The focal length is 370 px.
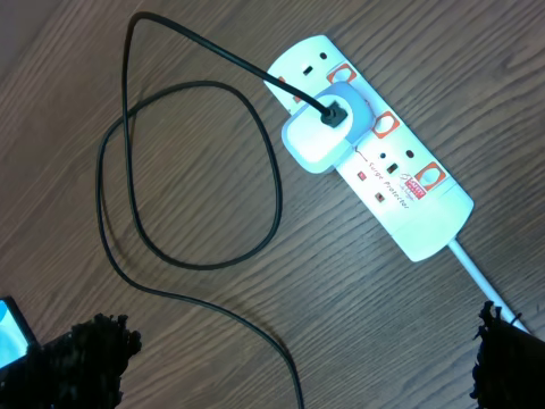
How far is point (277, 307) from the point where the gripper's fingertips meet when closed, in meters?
0.266

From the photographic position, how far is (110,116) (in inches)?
16.64

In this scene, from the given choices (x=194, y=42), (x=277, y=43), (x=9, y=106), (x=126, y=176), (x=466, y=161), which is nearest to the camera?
(x=466, y=161)

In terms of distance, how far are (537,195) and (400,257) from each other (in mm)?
116

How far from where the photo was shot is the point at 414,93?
29.8 cm

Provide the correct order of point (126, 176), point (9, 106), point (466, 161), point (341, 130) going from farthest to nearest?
point (9, 106) > point (126, 176) > point (466, 161) > point (341, 130)

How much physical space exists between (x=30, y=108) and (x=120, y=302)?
26.2 centimetres

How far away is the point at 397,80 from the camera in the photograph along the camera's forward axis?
0.994 ft

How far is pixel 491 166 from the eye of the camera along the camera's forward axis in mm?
277

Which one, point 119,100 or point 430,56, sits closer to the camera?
point 430,56

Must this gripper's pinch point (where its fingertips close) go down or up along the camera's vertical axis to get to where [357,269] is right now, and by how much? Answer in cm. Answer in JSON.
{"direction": "down", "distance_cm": 2.4}

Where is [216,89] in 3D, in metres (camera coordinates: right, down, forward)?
(-0.055, -0.114, 0.370)

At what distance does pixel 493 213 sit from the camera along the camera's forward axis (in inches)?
10.94

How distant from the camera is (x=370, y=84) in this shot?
312mm

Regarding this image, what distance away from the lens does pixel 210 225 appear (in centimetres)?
37.8

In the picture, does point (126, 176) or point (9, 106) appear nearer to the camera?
point (126, 176)

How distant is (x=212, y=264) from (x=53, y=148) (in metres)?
0.248

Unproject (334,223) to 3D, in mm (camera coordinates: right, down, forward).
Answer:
(56, 17, 329)

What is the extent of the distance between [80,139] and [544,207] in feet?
1.542

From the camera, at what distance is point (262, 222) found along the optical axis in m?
0.356

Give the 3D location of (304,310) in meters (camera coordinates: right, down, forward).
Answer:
(0.031, 0.099, 0.342)

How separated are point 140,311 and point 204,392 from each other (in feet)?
0.364

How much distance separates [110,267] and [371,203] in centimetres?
30.5

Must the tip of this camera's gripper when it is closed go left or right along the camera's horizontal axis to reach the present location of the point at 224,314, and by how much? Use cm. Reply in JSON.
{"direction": "left", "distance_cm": 5.6}

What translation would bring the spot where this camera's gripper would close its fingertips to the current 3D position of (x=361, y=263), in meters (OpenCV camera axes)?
(0.071, 0.017, 0.226)

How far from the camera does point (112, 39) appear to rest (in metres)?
0.418

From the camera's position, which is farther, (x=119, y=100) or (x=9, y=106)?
(x=9, y=106)
